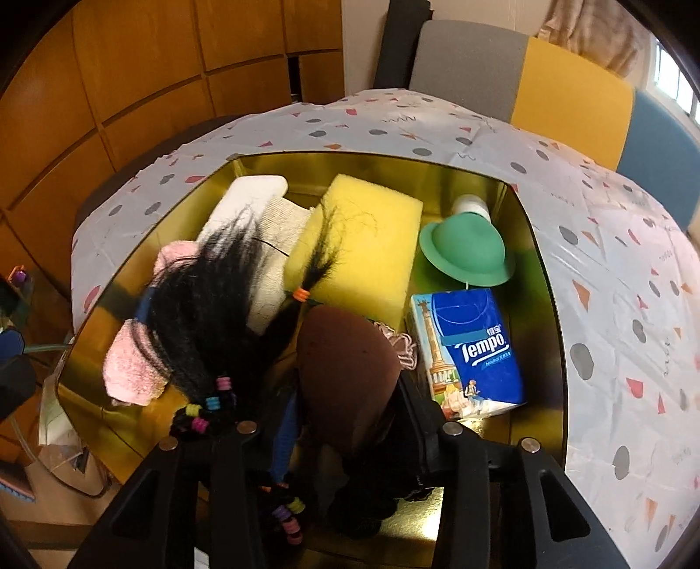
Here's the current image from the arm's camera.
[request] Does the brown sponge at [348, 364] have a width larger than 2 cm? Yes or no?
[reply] Yes
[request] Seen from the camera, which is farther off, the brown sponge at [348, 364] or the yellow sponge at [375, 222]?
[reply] The yellow sponge
